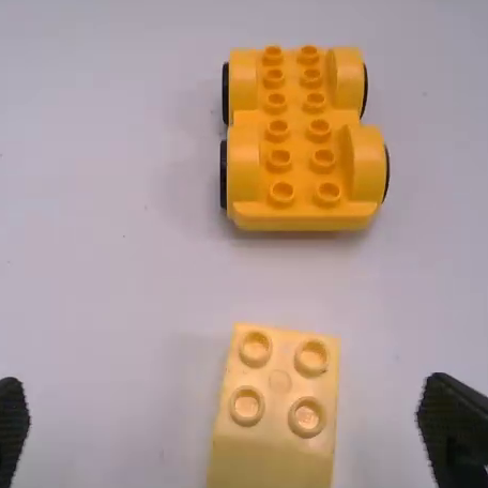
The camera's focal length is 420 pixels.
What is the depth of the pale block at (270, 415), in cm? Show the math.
Physical size ≈ 2.8 cm
Edge pixels: (217, 411), (336, 421)
Apparent size = √((336 - 217)² + (421 - 411)²) = 119 px
Distance from the camera = focal length × physical size / apparent size = 420 × 2.8 / 119 = 9.9 cm
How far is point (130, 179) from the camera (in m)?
0.18
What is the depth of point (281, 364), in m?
0.11
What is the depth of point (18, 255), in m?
0.16
